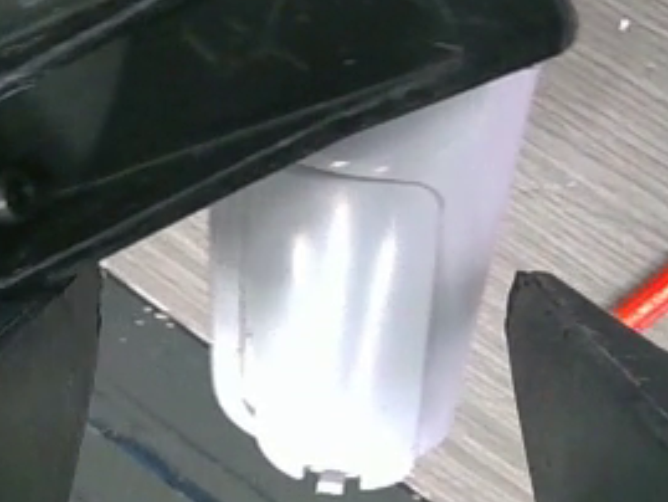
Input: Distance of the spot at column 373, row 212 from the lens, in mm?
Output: Close to 132 millimeters.
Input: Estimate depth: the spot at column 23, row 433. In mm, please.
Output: The camera is 115 millimeters from the spot at column 23, row 433.
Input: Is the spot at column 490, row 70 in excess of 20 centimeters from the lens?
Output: No
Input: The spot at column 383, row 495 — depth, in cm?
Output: Roughly 35.1 centimeters from the viewpoint.
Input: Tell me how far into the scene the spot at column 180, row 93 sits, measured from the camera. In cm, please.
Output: It's 11.2 centimeters away.
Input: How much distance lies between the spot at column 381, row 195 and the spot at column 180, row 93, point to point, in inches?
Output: They're about 1.3 inches apart.
